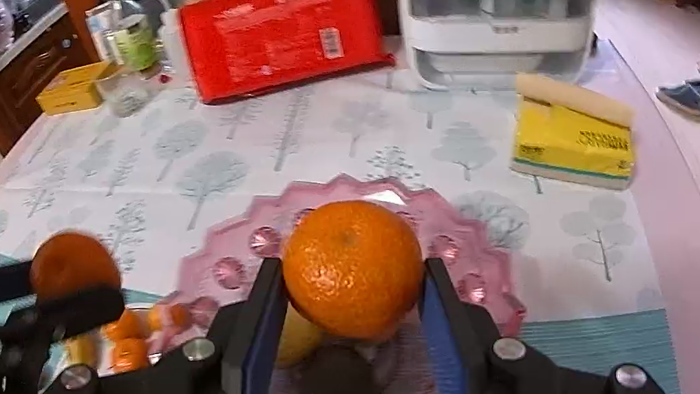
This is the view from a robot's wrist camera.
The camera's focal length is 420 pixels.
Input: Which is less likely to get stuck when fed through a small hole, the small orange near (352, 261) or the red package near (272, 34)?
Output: the small orange
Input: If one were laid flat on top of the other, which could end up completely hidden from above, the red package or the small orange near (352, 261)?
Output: the small orange
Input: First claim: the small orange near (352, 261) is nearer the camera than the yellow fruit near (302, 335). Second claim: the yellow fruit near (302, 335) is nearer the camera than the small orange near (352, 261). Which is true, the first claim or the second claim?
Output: the first claim
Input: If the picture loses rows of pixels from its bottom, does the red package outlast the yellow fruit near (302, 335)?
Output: yes
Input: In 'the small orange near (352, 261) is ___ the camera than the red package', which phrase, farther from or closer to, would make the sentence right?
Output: closer to
